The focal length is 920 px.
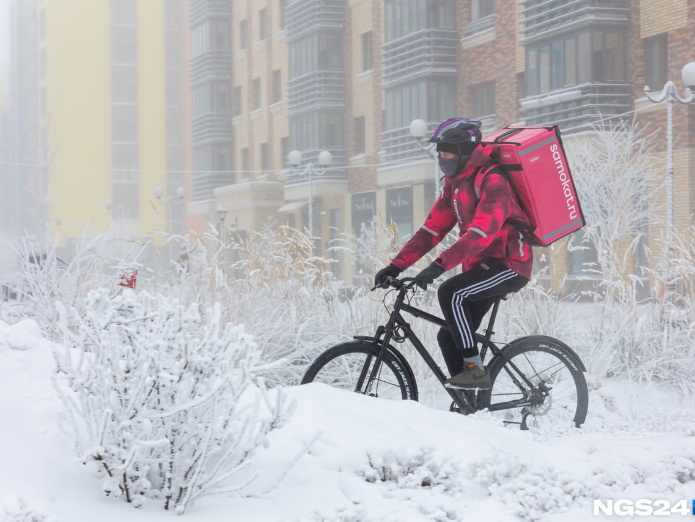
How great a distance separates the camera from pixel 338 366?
583 cm

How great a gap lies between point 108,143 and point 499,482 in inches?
2431

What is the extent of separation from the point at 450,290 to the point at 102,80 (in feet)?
203

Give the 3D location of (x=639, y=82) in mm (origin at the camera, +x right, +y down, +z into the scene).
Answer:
(7257, -4418, 22806)

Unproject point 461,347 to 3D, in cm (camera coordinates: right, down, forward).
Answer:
(62, 47, 502)

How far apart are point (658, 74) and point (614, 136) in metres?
2.64

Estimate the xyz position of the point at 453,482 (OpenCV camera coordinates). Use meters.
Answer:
(0.45, 0.94, 3.92)

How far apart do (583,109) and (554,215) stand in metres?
18.9

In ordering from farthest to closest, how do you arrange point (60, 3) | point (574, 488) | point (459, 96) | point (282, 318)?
point (60, 3), point (459, 96), point (282, 318), point (574, 488)

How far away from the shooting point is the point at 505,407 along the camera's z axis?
5.30 m

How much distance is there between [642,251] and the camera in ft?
74.1

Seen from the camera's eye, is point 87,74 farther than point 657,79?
Yes

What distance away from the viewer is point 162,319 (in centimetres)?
331

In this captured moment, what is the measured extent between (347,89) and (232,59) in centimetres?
1304

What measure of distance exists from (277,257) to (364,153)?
28947mm

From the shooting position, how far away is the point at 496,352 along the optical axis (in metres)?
5.31

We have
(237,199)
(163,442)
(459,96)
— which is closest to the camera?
(163,442)

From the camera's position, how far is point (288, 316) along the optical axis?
695 centimetres

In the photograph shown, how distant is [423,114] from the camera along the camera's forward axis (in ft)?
99.2

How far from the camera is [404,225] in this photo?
32.1m

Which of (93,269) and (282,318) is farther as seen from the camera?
(93,269)

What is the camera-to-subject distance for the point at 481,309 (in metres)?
5.21
